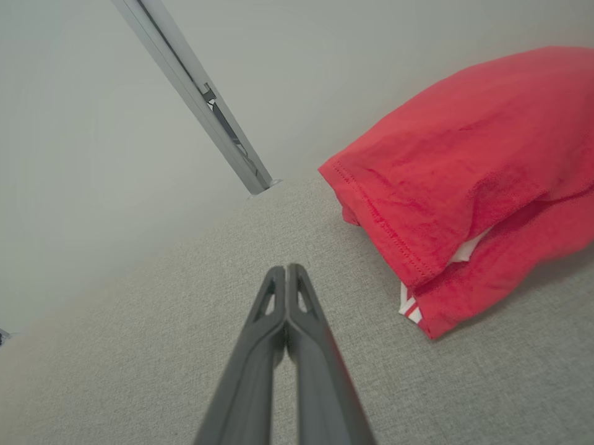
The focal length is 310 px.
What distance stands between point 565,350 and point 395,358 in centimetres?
8.6

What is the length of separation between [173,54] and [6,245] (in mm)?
687

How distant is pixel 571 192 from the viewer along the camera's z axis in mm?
177

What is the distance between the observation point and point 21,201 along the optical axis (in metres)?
0.724

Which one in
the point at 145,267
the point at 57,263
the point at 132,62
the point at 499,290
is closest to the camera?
the point at 499,290

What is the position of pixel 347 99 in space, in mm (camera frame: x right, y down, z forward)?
(112, -273, 706)

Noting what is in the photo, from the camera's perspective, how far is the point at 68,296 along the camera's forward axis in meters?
0.889

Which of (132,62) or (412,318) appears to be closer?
(412,318)

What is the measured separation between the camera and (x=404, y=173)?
21.9 cm

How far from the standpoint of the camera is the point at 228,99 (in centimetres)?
67.9

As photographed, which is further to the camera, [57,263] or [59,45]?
[57,263]

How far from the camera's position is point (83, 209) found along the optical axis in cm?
75.8

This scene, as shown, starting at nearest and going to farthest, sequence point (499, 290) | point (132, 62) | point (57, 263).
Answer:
point (499, 290)
point (132, 62)
point (57, 263)

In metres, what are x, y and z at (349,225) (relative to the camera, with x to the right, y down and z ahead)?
(0.050, 0.003, 0.297)

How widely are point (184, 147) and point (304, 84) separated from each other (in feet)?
0.998

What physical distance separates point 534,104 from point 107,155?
0.780 meters

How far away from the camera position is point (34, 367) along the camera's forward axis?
1.340 feet

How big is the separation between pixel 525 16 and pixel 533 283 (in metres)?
0.735

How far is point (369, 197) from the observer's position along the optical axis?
0.232 m

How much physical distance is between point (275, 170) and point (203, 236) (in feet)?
1.219

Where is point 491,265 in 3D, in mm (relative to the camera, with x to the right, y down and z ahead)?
(117, 26, 186)

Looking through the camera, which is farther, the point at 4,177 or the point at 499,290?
the point at 4,177

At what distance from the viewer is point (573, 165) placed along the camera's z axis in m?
0.177
